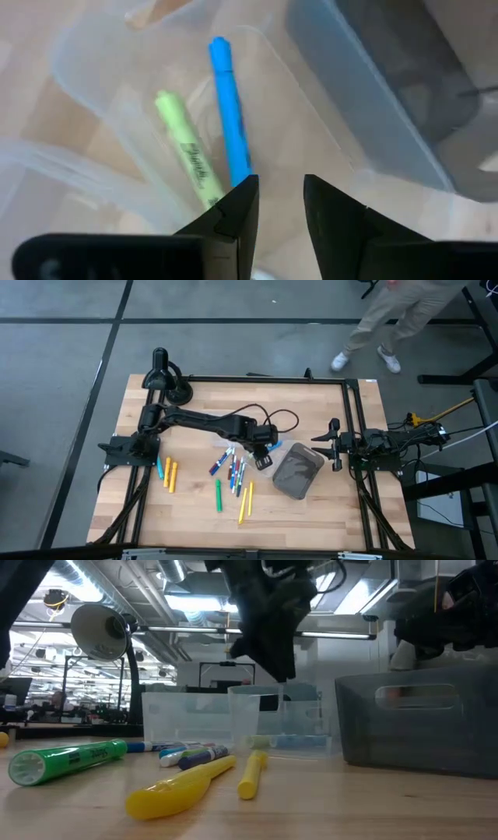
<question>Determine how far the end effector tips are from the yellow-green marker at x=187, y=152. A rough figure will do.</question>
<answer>9 centimeters</answer>
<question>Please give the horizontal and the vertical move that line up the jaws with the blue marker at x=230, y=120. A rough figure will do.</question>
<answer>left: 3 centimeters and up: 0 centimeters</answer>
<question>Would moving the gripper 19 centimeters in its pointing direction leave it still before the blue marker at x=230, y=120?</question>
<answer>no</answer>
